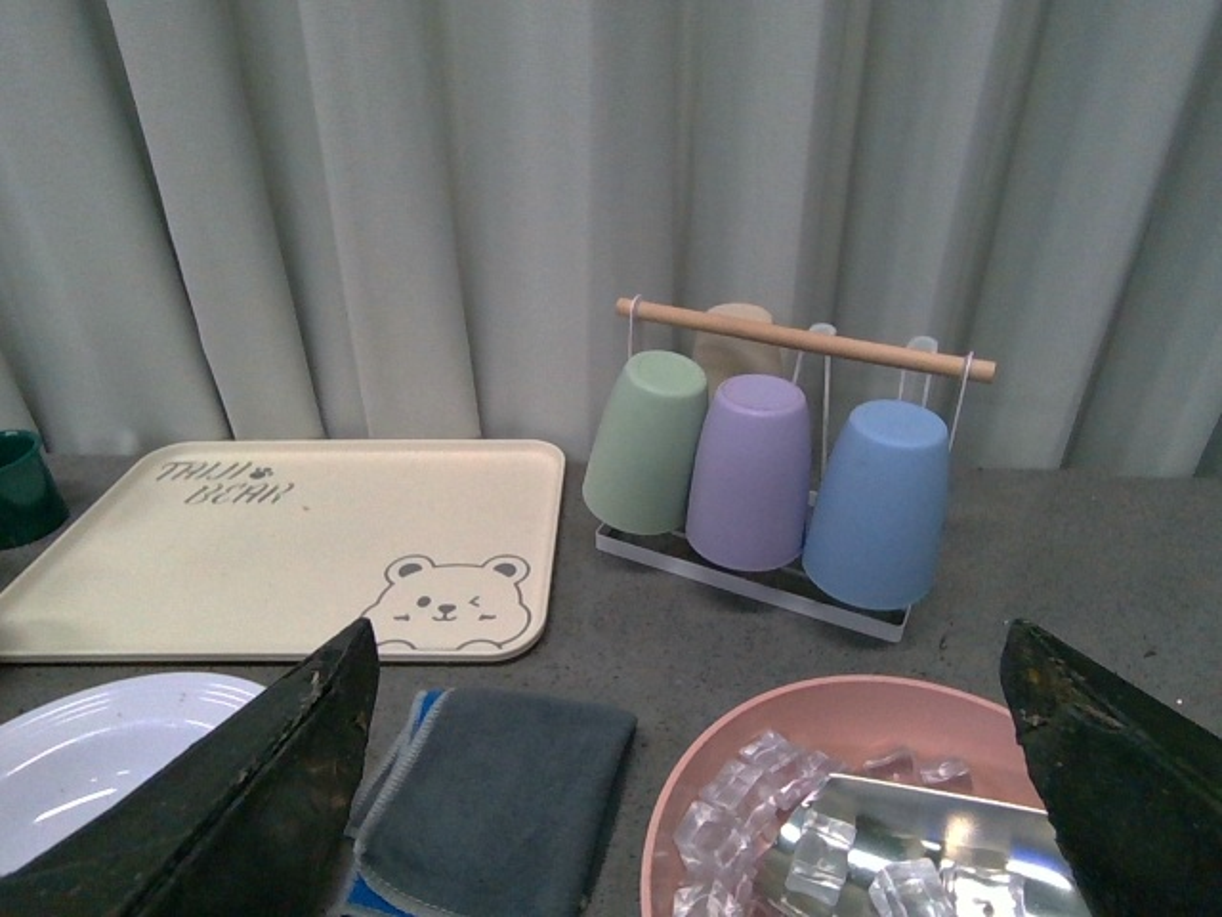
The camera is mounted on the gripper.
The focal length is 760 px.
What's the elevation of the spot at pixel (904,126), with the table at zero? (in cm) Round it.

28

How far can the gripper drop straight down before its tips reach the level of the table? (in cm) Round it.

28

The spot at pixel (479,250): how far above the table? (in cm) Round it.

19

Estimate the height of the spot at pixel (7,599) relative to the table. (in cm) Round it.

0

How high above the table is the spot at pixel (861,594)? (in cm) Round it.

6

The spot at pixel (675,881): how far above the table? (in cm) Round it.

7

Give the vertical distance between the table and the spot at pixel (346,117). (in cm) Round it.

29

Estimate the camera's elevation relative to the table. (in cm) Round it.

35

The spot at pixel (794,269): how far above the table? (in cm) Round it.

18

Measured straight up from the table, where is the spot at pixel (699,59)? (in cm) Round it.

33

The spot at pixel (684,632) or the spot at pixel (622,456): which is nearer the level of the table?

spot at pixel (684,632)

